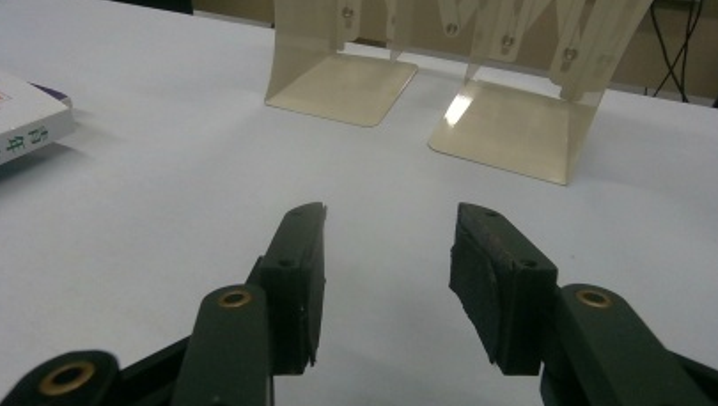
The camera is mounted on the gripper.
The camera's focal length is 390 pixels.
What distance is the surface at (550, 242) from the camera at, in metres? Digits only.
0.186
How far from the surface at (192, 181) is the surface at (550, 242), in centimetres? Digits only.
18.5
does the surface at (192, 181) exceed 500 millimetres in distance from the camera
No
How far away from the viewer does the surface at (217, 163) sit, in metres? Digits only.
0.219
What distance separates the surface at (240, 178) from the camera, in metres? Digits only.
0.211
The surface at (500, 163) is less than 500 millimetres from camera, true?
Yes
